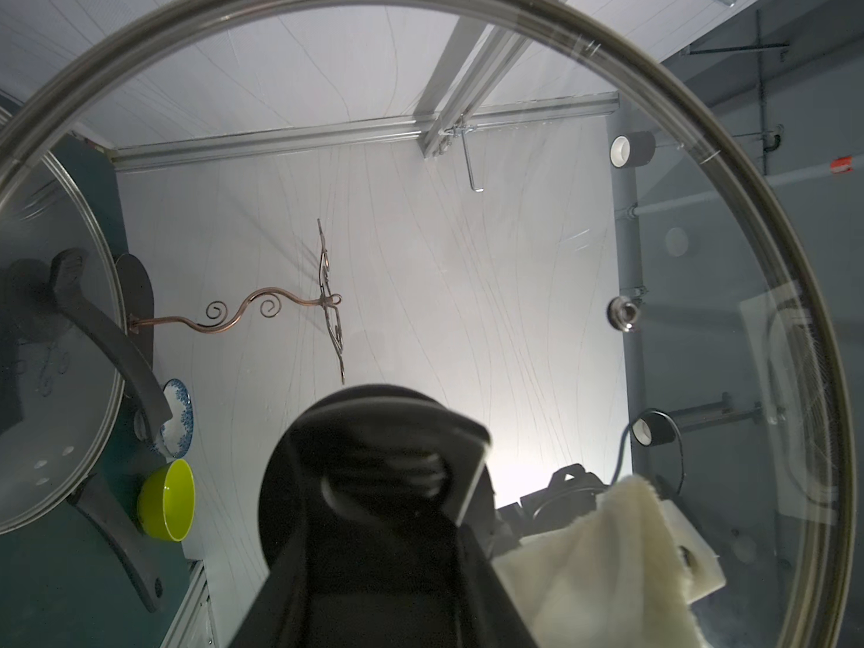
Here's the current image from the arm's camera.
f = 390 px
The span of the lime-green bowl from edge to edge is 3.7 in.
